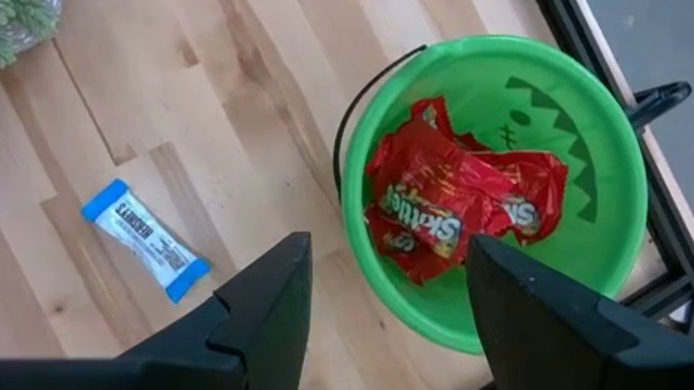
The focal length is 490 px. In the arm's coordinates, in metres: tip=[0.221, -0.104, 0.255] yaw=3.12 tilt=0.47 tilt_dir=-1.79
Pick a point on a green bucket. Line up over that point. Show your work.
Green bucket: at (527, 99)
Where the gripper would land: (349, 241)
Offset right in the picture ~ 0.113 m
Offset up in the picture ~ 0.086 m
Picture right, in the arm's axes = (cos(yaw), sin(yaw)) = (cos(3.12), sin(3.12)) = (-1.000, 0.022)
Picture up, in the arm's axes = (-sin(yaw), cos(yaw)) = (-0.022, -1.000)
Move = offset right * picture right + offset up * picture up = 0.113 * (-1.000, 0.022) + 0.086 * (-0.022, -1.000) = (-0.115, -0.084) m
New position = tip + move = (0.221, -0.104) + (-0.115, -0.084) = (0.106, -0.188) m
Distance to move = sqrt((-0.115)**2 + (-0.084)**2) = 0.142 m
Lined up before the move (within 0.02 m)? 0.142 >= 0.02, so no
